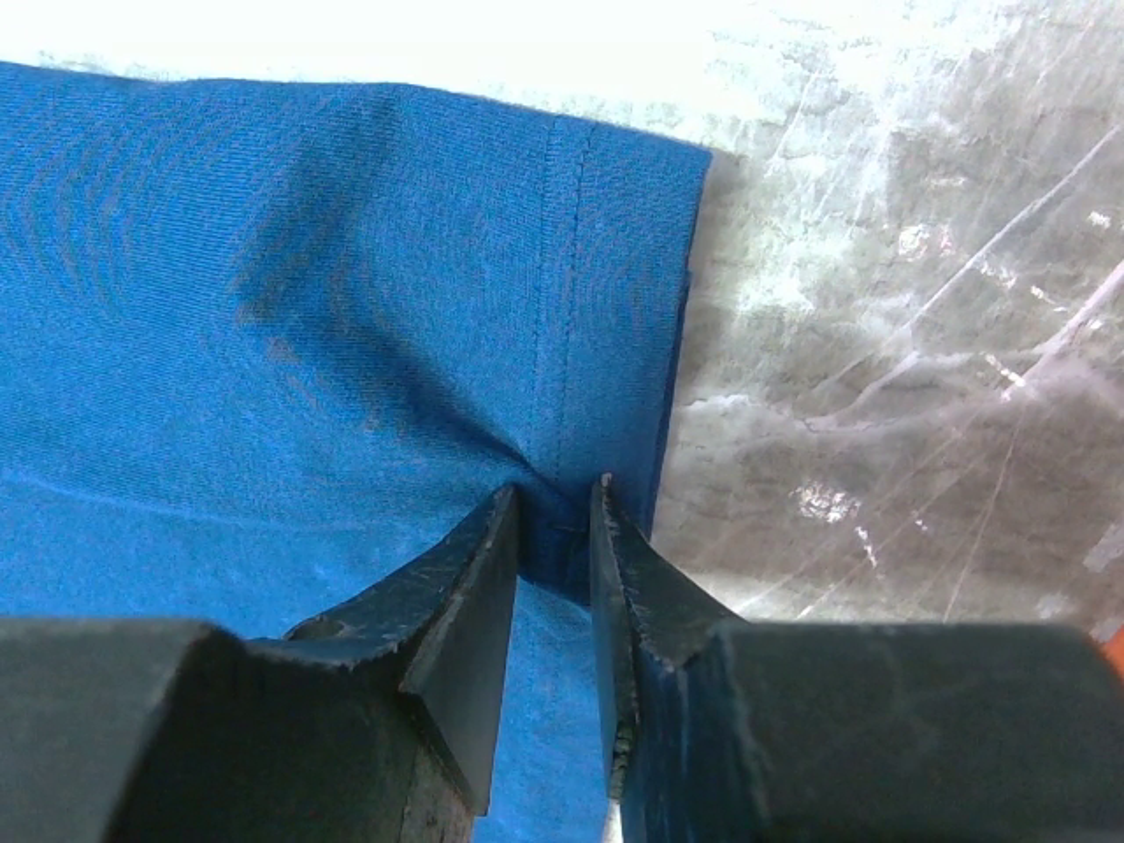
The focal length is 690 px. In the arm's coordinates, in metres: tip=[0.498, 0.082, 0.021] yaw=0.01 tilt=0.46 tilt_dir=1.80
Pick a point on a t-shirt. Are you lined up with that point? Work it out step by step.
T-shirt: at (317, 264)
Spot straight below the gripper: (553, 494)
Offset right in the picture ≈ -0.045 m
Offset up in the picture ≈ 0.050 m
Picture right, in the arm's axes = (cos(yaw), sin(yaw)) = (cos(0.01), sin(0.01)) = (1.000, 0.010)
Picture up, in the arm's axes = (-sin(yaw), cos(yaw)) = (-0.010, 1.000)
Move = offset right * picture right + offset up * picture up = -0.045 * (1.000, 0.010) + 0.050 * (-0.010, 1.000) = (-0.045, 0.050) m
Target = tip + move = (0.498, 0.082) + (-0.045, 0.050) = (0.453, 0.132) m
Distance to move = sqrt((-0.045)^2 + 0.050^2) = 0.067 m
Lined up (within 0.02 m)? 0.067 >= 0.02, so no
